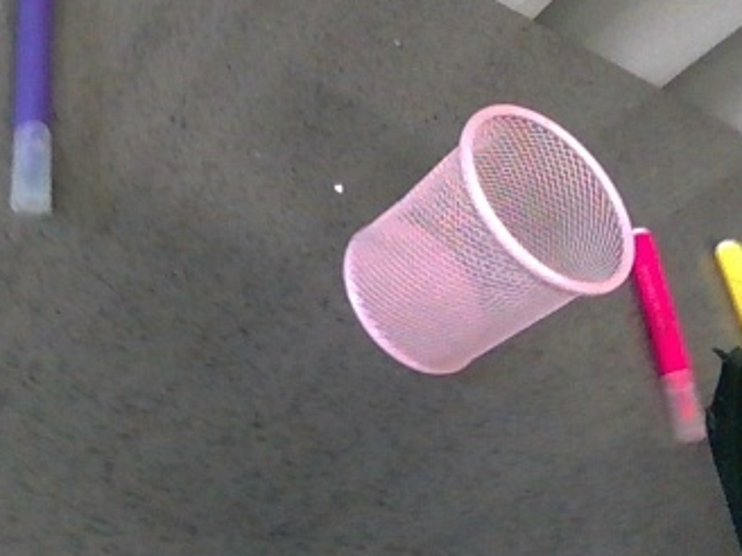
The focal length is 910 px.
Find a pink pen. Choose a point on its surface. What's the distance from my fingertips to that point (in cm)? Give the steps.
Where the fingertips would meet: at (339, 385), depth ≈ 10.2 cm
Pink pen: at (675, 369), depth ≈ 50.6 cm
Forward = object depth − fingertip depth = 50.6 − 10.2 = 40.4 cm
Right of the fingertips ≈ 22.5 cm
Down from the fingertips ≈ 7.7 cm
Total distance = √(forward² + right² + down²) = √(40.4² + 22.5² + 7.7²) = 46.9 cm
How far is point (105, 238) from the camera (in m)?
0.37
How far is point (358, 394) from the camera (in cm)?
39.0
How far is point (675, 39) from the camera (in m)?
0.68
